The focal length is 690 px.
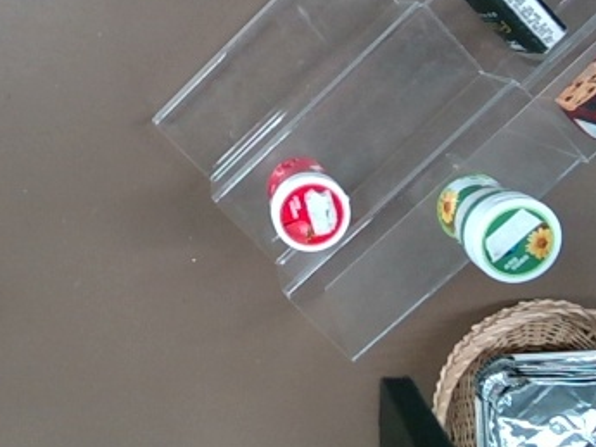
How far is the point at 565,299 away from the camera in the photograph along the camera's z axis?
67.4cm

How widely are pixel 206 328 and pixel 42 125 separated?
0.804ft

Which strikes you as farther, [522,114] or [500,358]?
[500,358]

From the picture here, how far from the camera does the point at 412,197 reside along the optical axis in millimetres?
631

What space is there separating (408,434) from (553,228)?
1.005ft

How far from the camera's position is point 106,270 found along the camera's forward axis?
25.17 inches

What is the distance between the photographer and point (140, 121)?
1.980 feet

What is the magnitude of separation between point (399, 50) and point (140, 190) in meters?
0.265

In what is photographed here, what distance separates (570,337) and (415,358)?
140 millimetres

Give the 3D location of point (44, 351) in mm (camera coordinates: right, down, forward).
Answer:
(-245, 123, 658)

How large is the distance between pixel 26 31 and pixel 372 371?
0.452 meters

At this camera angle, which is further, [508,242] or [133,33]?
[133,33]

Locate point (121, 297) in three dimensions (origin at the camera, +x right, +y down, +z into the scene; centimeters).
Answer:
(-16.7, 7.1, 64.7)

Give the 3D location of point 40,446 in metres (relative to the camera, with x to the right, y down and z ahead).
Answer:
(-0.254, 0.219, 0.685)

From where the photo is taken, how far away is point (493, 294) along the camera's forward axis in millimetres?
677

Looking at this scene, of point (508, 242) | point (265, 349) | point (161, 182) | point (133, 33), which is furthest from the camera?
point (265, 349)

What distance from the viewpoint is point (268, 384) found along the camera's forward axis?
2.232ft

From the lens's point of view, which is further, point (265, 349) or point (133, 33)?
point (265, 349)

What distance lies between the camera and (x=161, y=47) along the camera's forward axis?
0.585m

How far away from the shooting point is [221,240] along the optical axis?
0.638 metres

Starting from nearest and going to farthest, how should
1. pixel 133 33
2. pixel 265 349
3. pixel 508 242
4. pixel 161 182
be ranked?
pixel 508 242, pixel 133 33, pixel 161 182, pixel 265 349

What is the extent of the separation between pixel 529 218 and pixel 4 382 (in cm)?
51.5

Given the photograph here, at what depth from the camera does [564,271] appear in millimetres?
668
